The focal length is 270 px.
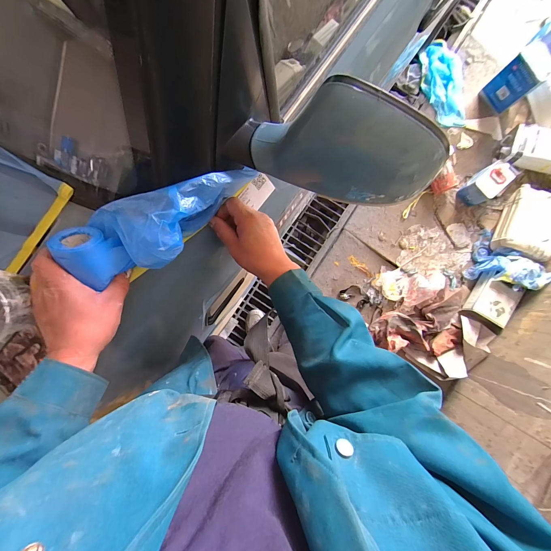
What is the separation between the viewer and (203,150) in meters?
0.36

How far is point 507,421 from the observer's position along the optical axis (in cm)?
101.8

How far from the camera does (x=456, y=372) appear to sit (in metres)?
1.25

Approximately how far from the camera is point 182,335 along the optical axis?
0.55 metres

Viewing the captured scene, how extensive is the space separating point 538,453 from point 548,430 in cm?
8.2

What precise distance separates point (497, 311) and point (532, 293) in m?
0.15

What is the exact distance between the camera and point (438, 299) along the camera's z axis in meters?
1.32

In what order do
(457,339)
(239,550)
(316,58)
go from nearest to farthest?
(239,550)
(316,58)
(457,339)

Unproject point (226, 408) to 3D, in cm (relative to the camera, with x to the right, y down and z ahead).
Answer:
(-5.1, 13.6, 27.6)

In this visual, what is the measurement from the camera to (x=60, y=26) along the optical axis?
1.468 feet

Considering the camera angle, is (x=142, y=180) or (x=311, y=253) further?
(x=311, y=253)

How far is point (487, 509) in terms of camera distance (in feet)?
0.72

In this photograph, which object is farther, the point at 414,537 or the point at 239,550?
the point at 414,537

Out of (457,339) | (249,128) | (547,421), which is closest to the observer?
(249,128)

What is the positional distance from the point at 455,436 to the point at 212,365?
0.29 metres

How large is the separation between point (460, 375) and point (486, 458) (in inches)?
48.95

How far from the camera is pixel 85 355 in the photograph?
13.61 inches

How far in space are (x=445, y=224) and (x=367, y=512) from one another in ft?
5.04

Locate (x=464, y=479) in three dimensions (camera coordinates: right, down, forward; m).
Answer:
(0.159, 0.172, 0.226)

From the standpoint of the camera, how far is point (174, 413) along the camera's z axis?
0.23 metres

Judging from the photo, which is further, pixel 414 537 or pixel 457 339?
pixel 457 339

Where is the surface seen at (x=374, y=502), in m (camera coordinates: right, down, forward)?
(0.070, 0.160, 0.190)

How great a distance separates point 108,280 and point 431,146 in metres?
0.47
